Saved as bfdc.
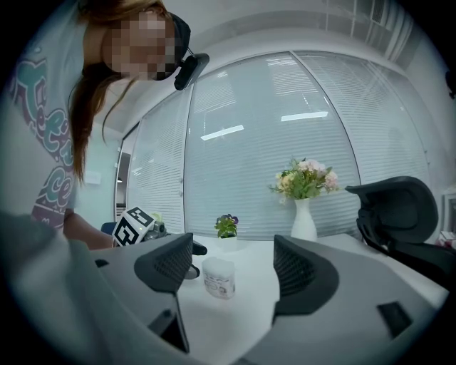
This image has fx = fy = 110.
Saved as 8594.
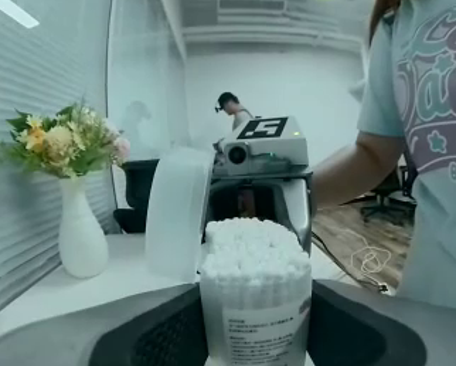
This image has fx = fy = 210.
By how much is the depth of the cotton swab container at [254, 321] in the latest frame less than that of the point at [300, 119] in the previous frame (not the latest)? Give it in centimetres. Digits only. 42.2
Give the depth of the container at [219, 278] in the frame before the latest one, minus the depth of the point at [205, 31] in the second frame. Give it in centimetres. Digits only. -222.5
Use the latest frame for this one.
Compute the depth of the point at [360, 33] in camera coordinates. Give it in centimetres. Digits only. 242.6
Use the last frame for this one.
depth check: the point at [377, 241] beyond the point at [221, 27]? No
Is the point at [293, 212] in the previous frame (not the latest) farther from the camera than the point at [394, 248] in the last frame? No
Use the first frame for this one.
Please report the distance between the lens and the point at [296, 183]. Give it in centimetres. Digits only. 32.3
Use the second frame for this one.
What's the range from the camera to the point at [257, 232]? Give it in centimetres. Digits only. 9.3
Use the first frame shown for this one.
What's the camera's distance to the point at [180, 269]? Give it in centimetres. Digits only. 6.4
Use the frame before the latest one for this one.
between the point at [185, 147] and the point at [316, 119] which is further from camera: point at [185, 147]
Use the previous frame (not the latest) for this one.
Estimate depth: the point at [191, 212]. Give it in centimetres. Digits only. 67.0
